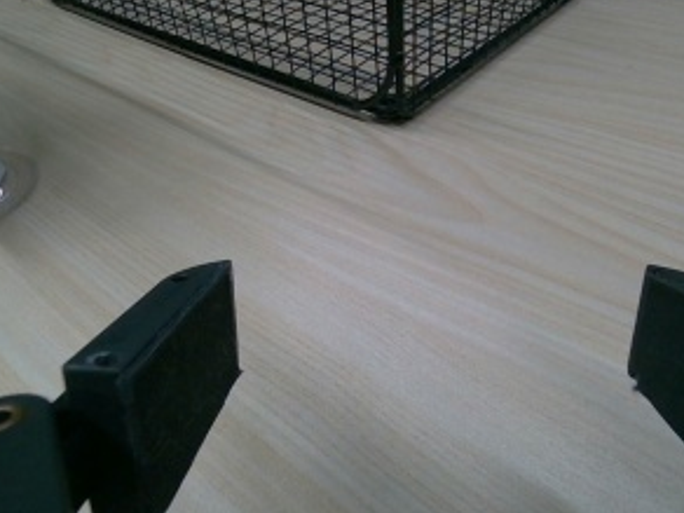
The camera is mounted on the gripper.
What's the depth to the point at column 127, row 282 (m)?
Around 0.179 metres.
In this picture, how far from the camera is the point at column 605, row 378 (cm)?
It's 13.4 centimetres away.
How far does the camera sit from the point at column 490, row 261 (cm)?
Looks like 16.8 centimetres.
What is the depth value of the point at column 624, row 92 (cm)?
Around 23.6 centimetres.
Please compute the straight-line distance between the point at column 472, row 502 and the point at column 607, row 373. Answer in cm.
Close to 5.3 centimetres.
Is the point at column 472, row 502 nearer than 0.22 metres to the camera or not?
yes
